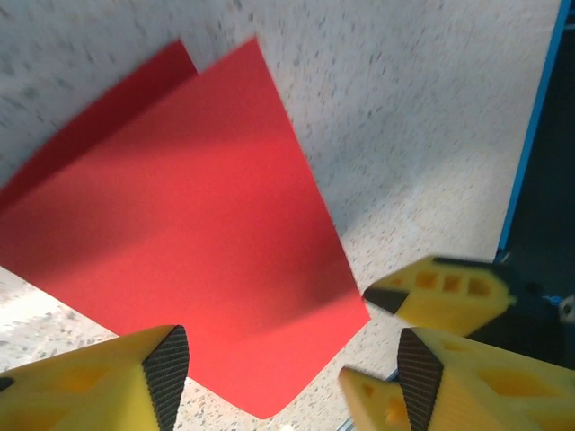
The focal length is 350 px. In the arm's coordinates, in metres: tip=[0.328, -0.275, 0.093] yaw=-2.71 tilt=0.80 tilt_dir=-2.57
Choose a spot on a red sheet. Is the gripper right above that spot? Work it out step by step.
Red sheet: pixel (190, 222)
Spot straight below the gripper: (178, 263)
Gap right in the image ≈ 0.006 m
Gap up in the image ≈ 0.016 m
Image right, in the arm's axes = (cos(yaw), sin(yaw)) = (cos(-2.71), sin(-2.71)) = (-0.908, -0.418)
Image up, in the arm's axes = (-sin(yaw), cos(yaw)) = (0.418, -0.908)
Move = gap right · image right + gap up · image up = 0.006 · (-0.908, -0.418) + 0.016 · (0.418, -0.908) = (0.001, -0.017) m
New position = tip + move = (0.328, -0.275) + (0.001, -0.017) = (0.329, -0.292) m
Length of the move = √(0.001² + (-0.017)²) = 0.017 m
Lined up (within 0.02 m)? 0.017 < 0.02, so yes
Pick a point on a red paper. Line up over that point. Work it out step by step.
Red paper: pixel (171, 67)
Spot straight below the gripper: (178, 263)
Gap right in the image ≈ 0.016 m
Gap up in the image ≈ 0.070 m
Image right, in the arm's axes = (cos(yaw), sin(yaw)) = (cos(-2.71), sin(-2.71)) = (-0.908, -0.418)
Image up, in the arm's axes = (-sin(yaw), cos(yaw)) = (0.418, -0.908)
Move = gap right · image right + gap up · image up = 0.016 · (-0.908, -0.418) + 0.070 · (0.418, -0.908) = (0.015, -0.070) m
New position = tip + move = (0.328, -0.275) + (0.015, -0.070) = (0.343, -0.345) m
Length of the move = √(0.015² + (-0.070)²) = 0.072 m
Lined up before moving (within 0.02 m)? 0.072 ≥ 0.02, so no
